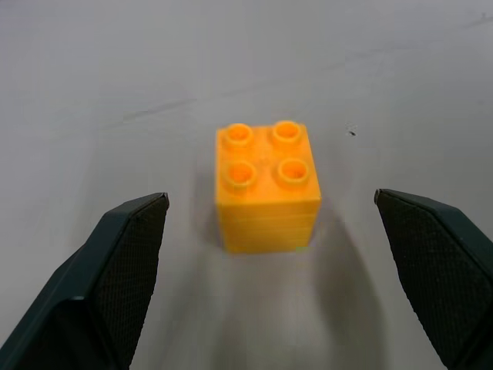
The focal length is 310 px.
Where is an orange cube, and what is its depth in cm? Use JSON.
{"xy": [266, 187], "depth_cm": 10.1}
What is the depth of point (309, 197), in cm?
9.8
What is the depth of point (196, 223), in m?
0.132
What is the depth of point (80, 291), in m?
0.054
